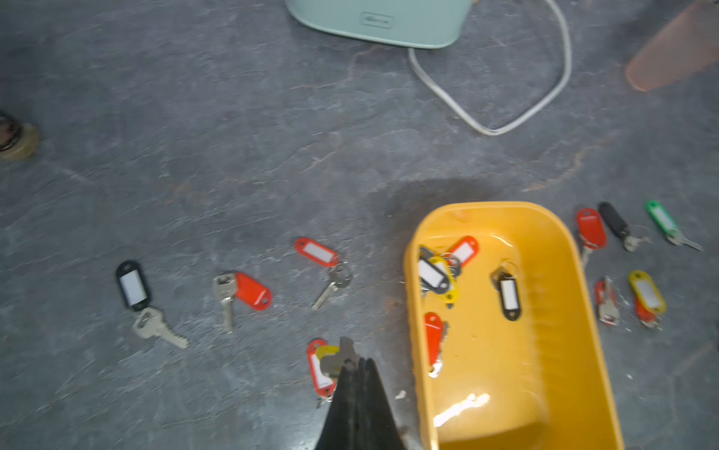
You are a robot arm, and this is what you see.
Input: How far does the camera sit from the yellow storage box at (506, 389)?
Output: I'd say 26.6 cm.
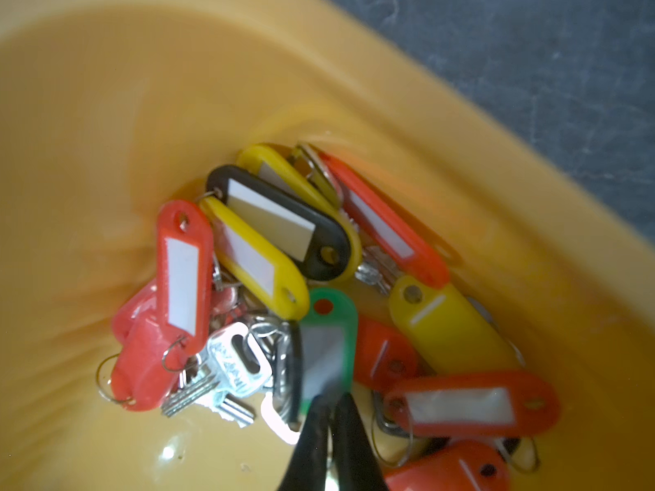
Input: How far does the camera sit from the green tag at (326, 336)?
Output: I'd say 8.5 cm.
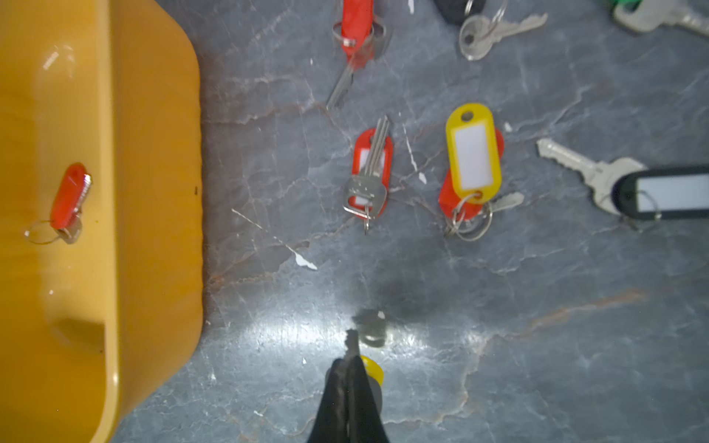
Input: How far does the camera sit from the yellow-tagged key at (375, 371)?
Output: I'd say 13.8 cm.
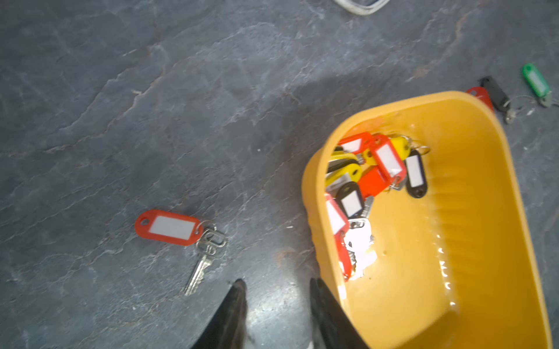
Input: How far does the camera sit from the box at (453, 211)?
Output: I'd say 19.3 cm.
